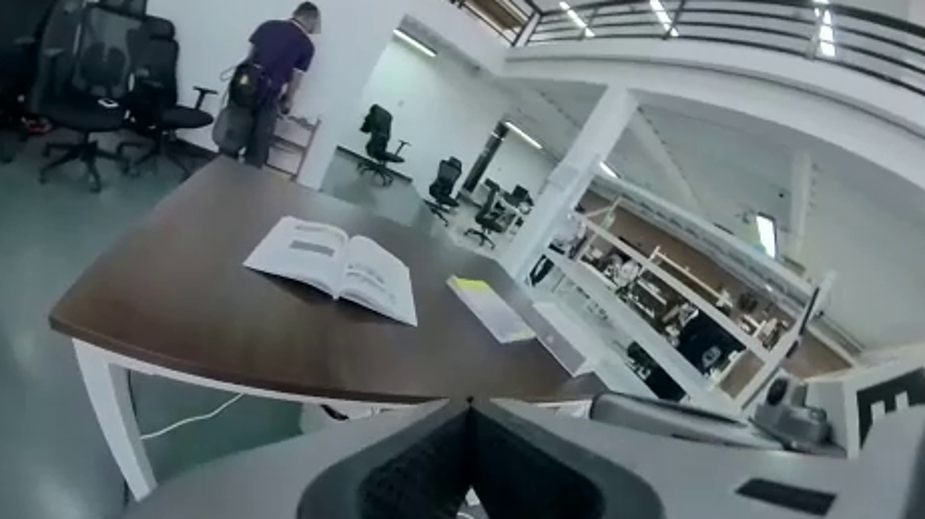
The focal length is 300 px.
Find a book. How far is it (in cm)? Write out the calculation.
Pixel: (348, 267)
Edges: (265, 237), (411, 289)
Size in pixels = √((411 - 265)² + (289 - 237)²) = 155 px
True size ≈ 36.2 cm
Depth = focal length · true size / size in pixels = 300 · 36.2 / 155 = 70.1 cm
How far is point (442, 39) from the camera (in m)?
3.87
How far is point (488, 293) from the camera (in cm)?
99.7
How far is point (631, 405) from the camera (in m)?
0.14
